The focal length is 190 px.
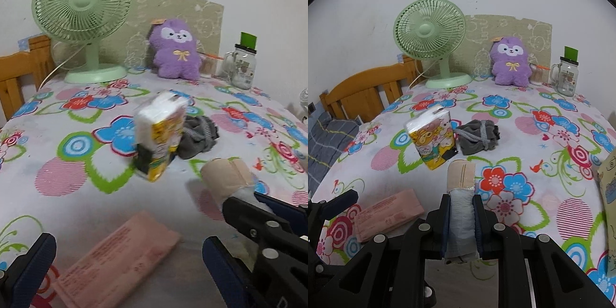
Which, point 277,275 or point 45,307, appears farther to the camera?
point 45,307

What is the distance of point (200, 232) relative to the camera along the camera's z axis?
0.467 ft

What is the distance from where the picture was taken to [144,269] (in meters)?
0.106

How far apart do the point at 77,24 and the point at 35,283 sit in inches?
16.82

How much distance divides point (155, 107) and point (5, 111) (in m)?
0.687

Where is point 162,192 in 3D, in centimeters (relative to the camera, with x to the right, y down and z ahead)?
(0.8, 3.5, 17.3)

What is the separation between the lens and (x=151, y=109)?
0.143m

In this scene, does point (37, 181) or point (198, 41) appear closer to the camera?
point (37, 181)

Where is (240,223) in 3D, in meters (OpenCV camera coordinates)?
(0.053, 0.039, 0.101)

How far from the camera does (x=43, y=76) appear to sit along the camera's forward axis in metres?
0.509

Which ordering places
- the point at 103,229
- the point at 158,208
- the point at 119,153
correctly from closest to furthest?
the point at 103,229
the point at 158,208
the point at 119,153

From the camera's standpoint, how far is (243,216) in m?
0.104

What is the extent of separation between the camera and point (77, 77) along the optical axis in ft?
1.411

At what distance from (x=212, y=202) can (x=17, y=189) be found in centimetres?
19.2

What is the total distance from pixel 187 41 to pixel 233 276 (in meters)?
0.562

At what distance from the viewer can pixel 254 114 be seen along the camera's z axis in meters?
0.371

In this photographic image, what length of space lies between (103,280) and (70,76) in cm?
48.4

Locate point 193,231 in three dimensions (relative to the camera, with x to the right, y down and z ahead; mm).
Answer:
(33, 61, 142)

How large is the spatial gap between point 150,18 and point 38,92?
409 millimetres

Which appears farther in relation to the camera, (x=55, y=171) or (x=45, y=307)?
(x=55, y=171)

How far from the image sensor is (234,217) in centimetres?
11.3

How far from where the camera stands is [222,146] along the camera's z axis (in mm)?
248

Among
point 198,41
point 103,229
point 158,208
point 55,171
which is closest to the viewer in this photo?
point 103,229
